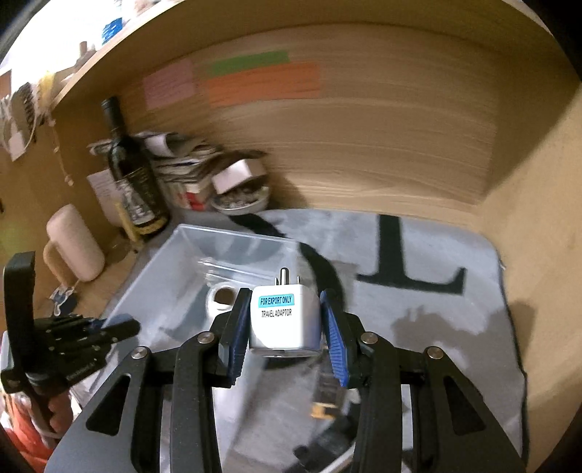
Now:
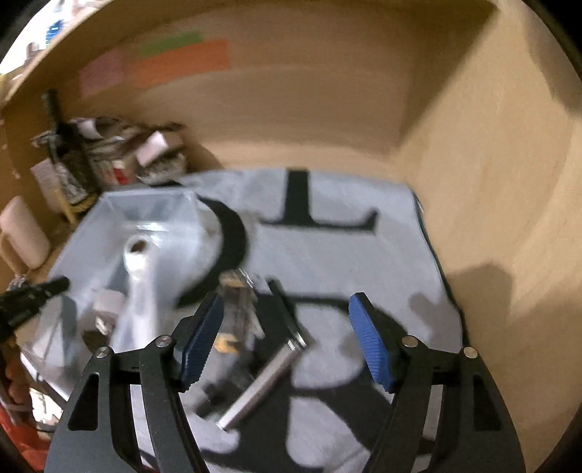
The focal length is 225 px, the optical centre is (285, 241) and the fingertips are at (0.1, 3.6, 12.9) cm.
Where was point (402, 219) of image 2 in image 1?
[486, 280]
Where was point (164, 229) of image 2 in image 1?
[249, 272]
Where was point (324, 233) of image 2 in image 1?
[417, 292]
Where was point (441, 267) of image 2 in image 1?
[515, 331]
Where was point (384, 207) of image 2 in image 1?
[471, 267]
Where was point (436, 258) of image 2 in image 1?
[512, 323]
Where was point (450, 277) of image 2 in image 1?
[522, 343]
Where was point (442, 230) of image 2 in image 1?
[521, 296]
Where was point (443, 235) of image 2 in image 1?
[522, 301]
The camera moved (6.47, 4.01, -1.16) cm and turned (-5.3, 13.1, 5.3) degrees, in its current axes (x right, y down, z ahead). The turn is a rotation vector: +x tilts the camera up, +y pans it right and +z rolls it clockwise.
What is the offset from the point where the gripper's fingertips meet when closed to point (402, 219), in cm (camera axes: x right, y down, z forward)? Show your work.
Match in image 1: (486, 280)
Lens distortion: too large to triangulate
Estimated depth ≈ 30.9 cm
Right of the camera ≈ 17.9 cm
Down from the camera ≈ -3.4 cm
From the fingertips = (right, down, depth) - fingertips = (17.9, -3.4, 30.9) - (0.1, 3.6, 12.9) = (17.8, -7.0, 18.0) cm
Is that point where the fingertips would close? no
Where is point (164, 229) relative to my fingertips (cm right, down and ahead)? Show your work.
Match in image 1: (249, 272)
Lens distortion: too large to triangulate
Estimated depth ≈ 29.4 cm
Right of the camera ≈ -17.7 cm
Down from the camera ≈ -1.7 cm
From the fingertips = (right, down, depth) - fingertips = (-17.7, -1.7, 29.4) - (0.1, 3.6, 12.9) = (-17.8, -5.3, 16.5) cm
Is that point where the fingertips would close? no
